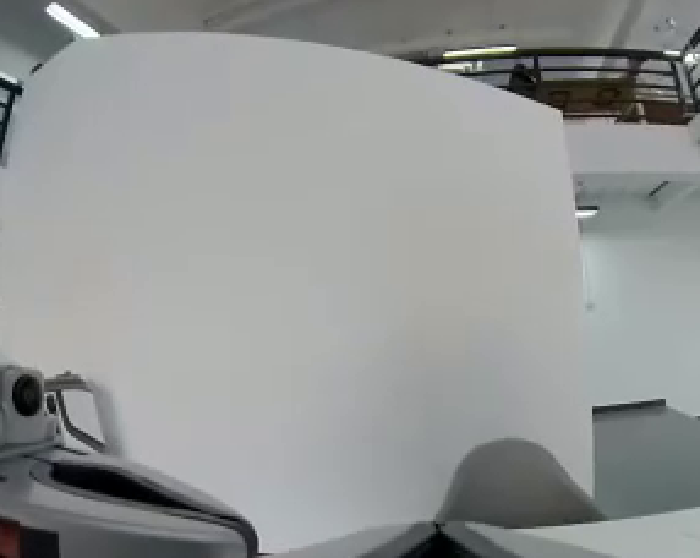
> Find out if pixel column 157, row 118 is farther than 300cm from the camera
no
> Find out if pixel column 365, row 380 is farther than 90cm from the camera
yes
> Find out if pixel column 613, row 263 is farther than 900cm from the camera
no
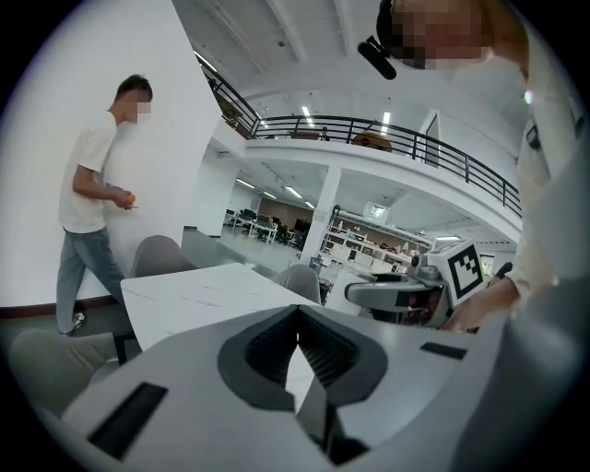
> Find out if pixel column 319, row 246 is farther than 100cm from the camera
yes
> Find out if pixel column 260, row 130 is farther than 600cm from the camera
no
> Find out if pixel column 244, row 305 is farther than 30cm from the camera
yes
